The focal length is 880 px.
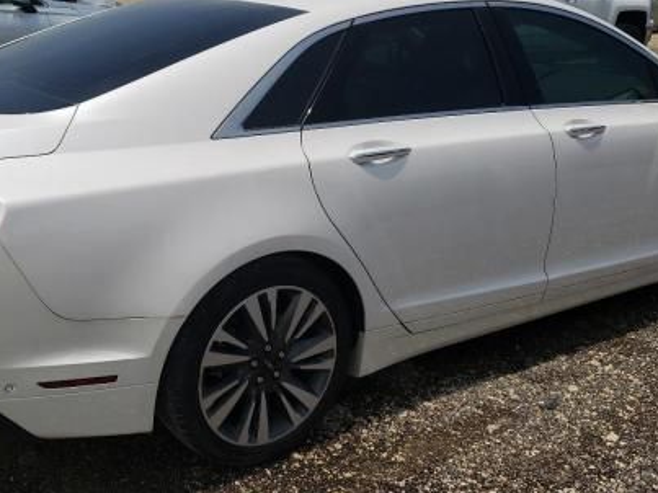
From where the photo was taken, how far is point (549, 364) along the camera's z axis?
3834mm

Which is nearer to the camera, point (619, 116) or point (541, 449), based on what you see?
point (541, 449)

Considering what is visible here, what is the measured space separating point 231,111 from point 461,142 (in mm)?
924

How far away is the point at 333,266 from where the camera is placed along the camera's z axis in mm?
2940

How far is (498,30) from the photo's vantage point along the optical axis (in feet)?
11.6

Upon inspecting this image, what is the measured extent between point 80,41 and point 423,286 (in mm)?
1560

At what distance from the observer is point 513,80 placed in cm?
355

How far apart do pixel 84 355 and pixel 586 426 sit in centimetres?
191

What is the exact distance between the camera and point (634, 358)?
393 cm

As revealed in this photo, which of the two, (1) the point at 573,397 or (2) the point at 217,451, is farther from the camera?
(1) the point at 573,397

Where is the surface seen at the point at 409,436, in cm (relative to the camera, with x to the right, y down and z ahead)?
(29, 69, 321)

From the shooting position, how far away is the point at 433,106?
3.28 meters

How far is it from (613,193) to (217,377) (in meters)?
1.95

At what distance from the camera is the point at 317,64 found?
2989 mm

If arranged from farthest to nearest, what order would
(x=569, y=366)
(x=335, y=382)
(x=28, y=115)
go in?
(x=569, y=366) > (x=335, y=382) > (x=28, y=115)

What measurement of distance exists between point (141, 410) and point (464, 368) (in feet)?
5.39

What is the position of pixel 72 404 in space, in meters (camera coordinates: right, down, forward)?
(-0.74, 0.45, 2.49)

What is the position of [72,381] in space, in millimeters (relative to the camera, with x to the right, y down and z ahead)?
(-727, 383, 2454)

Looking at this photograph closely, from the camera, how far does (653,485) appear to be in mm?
2983

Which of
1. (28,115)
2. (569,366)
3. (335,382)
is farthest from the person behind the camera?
(569,366)

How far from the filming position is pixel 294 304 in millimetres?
2851

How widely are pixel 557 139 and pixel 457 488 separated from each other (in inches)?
57.4
